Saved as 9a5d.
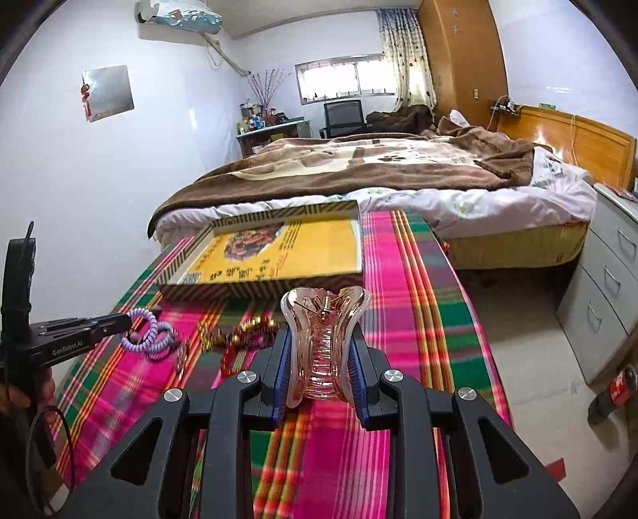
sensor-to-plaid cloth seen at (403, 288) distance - 29.2 cm.
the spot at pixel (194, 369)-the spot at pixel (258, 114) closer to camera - The spot at pixel (194, 369).
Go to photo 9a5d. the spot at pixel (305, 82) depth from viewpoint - 231.8 cm.
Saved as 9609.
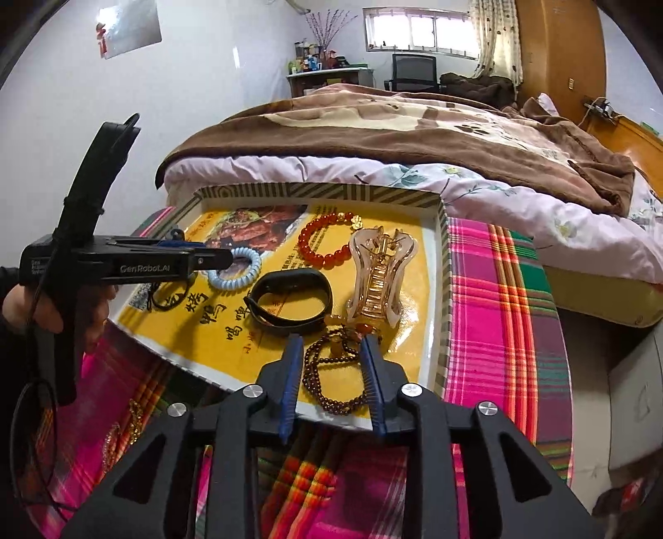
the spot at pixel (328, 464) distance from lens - 11.9 cm.
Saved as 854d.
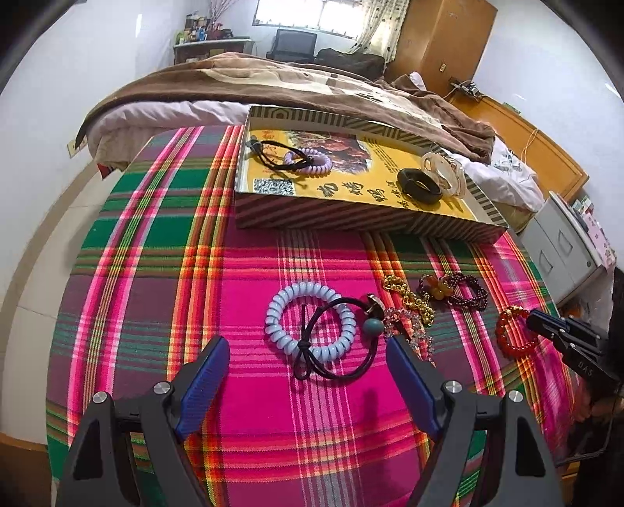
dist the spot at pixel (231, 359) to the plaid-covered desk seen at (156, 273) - 8.1 cm.
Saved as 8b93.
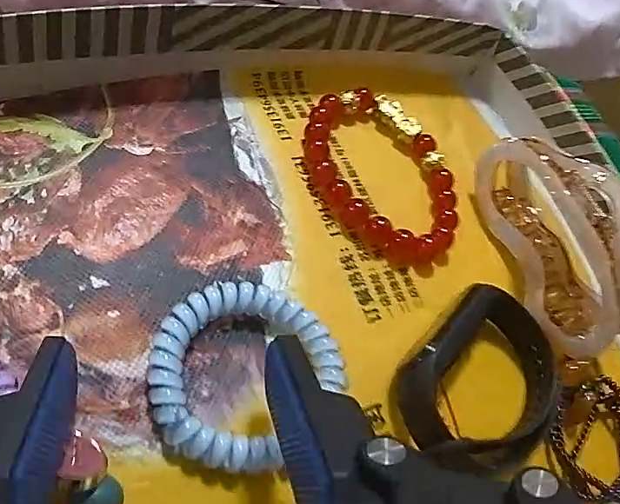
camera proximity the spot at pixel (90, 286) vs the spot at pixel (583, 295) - The spot at pixel (90, 286).
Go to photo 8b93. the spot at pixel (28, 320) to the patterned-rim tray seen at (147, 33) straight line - 10.9 cm.
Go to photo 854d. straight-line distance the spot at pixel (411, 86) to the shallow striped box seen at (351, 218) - 206.0 cm.
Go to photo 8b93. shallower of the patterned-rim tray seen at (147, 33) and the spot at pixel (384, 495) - The spot at pixel (384, 495).
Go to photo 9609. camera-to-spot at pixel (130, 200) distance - 104.5 cm.
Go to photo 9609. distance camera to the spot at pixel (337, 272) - 22.0 cm.
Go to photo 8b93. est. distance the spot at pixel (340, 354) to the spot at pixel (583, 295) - 10.6 cm.
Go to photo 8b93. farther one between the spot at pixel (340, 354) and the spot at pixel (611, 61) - The spot at pixel (611, 61).
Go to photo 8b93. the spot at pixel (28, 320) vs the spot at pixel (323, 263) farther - The spot at pixel (323, 263).
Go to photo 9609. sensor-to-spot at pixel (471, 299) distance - 18.7 cm.
